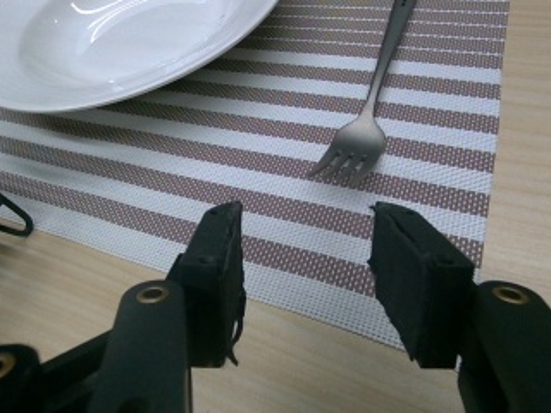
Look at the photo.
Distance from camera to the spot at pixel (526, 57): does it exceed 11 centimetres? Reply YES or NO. YES.
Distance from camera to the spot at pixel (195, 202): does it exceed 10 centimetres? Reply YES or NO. YES.
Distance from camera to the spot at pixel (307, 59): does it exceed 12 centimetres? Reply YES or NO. YES.
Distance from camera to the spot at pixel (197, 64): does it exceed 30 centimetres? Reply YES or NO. NO.
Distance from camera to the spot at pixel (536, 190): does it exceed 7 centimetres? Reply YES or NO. YES.
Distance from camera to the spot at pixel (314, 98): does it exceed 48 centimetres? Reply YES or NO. NO.
